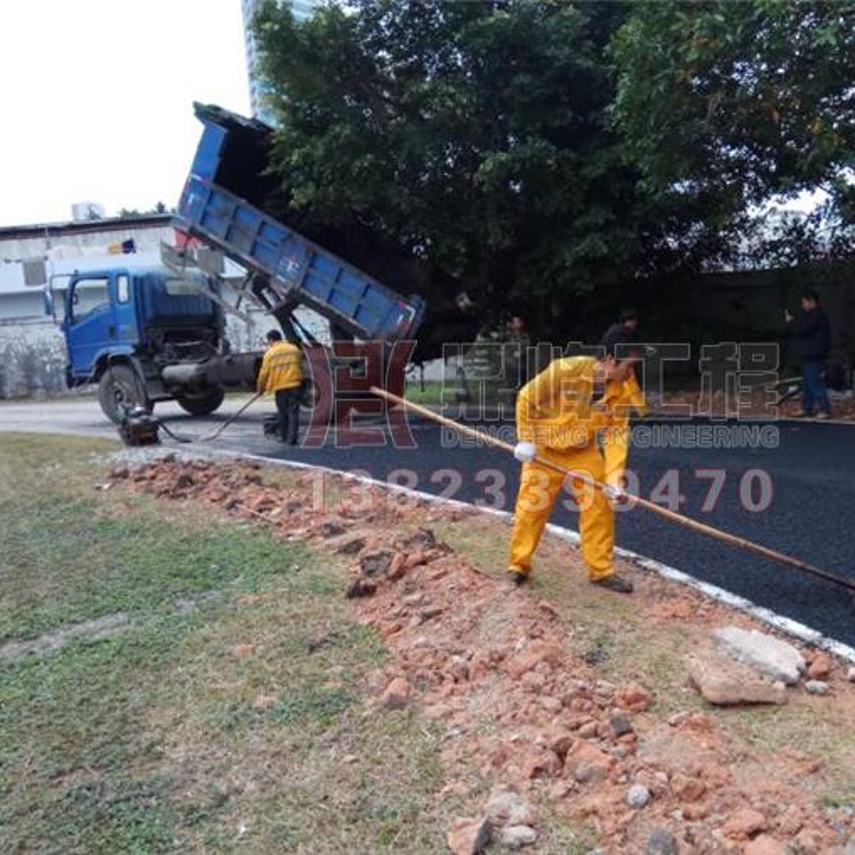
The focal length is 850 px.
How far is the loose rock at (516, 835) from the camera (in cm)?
253.0
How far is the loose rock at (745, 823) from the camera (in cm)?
250.6
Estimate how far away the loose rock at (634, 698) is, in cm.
323.6
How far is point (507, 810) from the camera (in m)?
2.64
